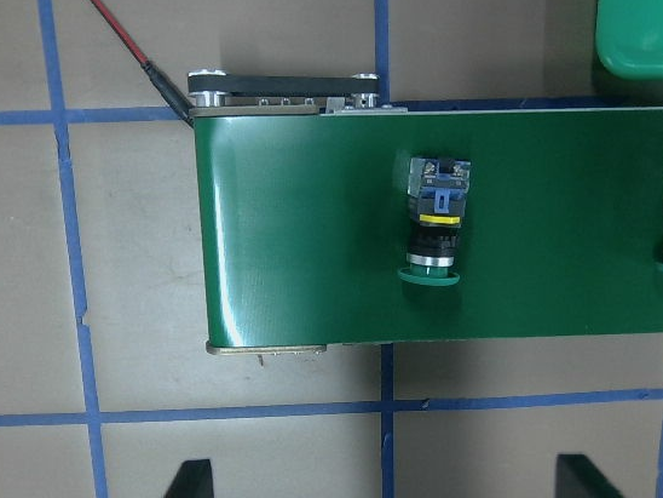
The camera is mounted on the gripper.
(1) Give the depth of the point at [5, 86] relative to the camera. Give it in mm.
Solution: 412 mm
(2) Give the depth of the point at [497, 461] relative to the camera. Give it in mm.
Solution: 475 mm
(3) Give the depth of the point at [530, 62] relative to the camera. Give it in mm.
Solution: 419 mm
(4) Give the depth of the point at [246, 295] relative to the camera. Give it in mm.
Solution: 368 mm
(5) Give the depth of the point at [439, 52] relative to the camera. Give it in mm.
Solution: 417 mm
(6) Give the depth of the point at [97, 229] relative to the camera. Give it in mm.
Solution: 432 mm
